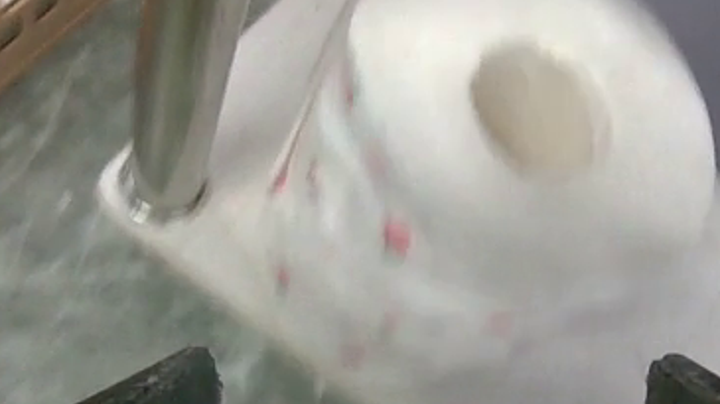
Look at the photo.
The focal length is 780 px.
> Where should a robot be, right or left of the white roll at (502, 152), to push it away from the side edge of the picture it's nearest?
Right
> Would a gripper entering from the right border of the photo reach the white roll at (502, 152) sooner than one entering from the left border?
Yes
